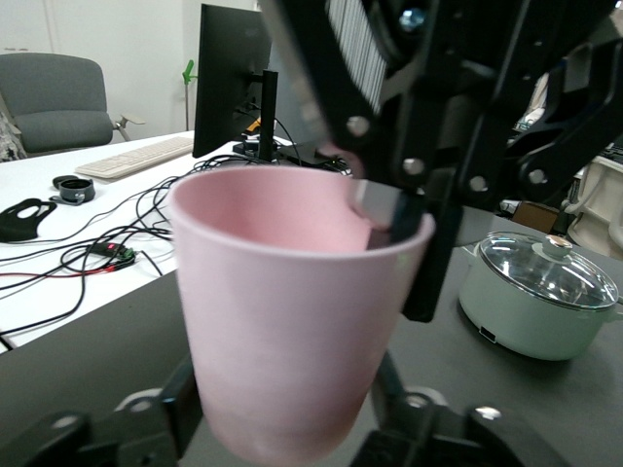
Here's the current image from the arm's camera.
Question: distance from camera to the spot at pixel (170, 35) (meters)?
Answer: about 2.297 m

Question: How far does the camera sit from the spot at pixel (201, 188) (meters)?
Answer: about 0.116 m

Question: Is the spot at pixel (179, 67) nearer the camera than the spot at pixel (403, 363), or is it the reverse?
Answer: the spot at pixel (403, 363)

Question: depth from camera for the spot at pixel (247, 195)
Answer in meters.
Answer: about 0.133 m

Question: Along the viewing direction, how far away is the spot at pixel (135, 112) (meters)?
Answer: about 2.300 m

